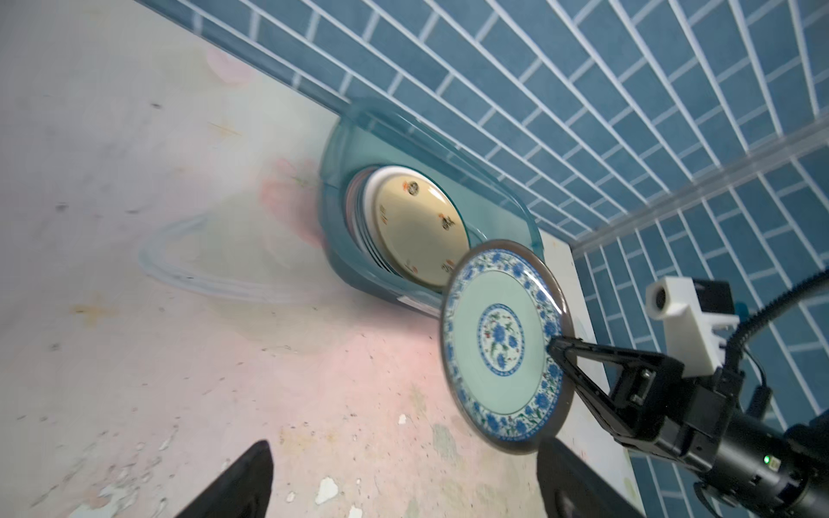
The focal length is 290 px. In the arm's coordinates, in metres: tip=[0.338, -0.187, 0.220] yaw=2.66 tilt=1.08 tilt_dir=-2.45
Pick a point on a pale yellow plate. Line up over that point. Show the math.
Pale yellow plate: at (421, 231)
Where the gripper would land: (262, 440)
Gap right in the picture ≈ 0.143 m
Gap up in the picture ≈ 0.232 m
Picture right, in the arm's axes = (cos(yaw), sin(yaw)) = (cos(2.66), sin(2.66)) = (-0.886, 0.463)
Picture up, in the arm's axes = (-sin(yaw), cos(yaw)) = (-0.463, -0.886)
Move = gap right × picture right + gap up × picture up = 0.143 × (-0.886, 0.463) + 0.232 × (-0.463, -0.886) = (-0.234, -0.139) m
Target = tip + move = (0.338, -0.187) + (-0.234, -0.139) = (0.104, -0.326) m
Distance to move = √((-0.234)² + (-0.139)²) = 0.272 m
Lined up before the move (within 0.02 m)? 0.272 ≥ 0.02, so no
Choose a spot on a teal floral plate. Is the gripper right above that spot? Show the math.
Teal floral plate: at (505, 311)
Where the gripper would land: (262, 440)
Gap right in the picture ≈ 0.144 m
Gap up in the picture ≈ 0.090 m
Picture right, in the arm's axes = (cos(yaw), sin(yaw)) = (cos(2.66), sin(2.66)) = (-0.886, 0.463)
Picture up, in the arm's axes = (-sin(yaw), cos(yaw)) = (-0.463, -0.886)
Move = gap right × picture right + gap up × picture up = 0.144 × (-0.886, 0.463) + 0.090 × (-0.463, -0.886) = (-0.169, -0.013) m
Target = tip + move = (0.338, -0.187) + (-0.169, -0.013) = (0.169, -0.200) m
Distance to move = √((-0.169)² + (-0.013)²) = 0.169 m
Lined up (within 0.02 m)? 0.169 ≥ 0.02, so no
